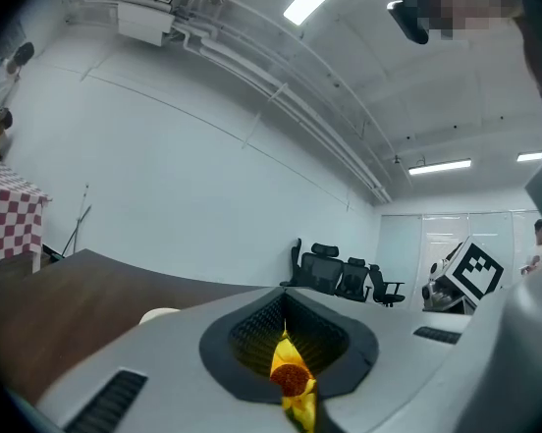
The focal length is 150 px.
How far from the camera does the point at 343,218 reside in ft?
9.111

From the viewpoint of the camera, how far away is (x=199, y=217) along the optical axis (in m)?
1.559

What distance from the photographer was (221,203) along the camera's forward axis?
167.4 cm

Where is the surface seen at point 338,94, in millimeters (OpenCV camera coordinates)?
(1145, -2165, 1998)

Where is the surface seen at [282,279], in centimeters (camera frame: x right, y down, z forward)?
(15.3, 91.1, 204.9)

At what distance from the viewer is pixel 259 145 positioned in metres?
1.906

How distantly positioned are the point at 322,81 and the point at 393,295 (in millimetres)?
4094

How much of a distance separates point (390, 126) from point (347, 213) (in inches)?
80.51

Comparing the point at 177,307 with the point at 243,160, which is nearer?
the point at 177,307

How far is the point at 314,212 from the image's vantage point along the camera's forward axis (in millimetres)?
2384

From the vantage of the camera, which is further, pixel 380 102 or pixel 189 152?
pixel 380 102

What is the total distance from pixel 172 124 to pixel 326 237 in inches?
109.48

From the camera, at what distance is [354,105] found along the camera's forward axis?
2075 millimetres

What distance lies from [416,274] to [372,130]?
3247 mm

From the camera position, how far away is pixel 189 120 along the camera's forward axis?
145.4cm

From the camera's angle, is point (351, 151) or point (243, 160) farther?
point (351, 151)

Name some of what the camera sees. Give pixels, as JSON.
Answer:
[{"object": "sunflower", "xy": [291, 382]}]

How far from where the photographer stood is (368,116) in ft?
7.061
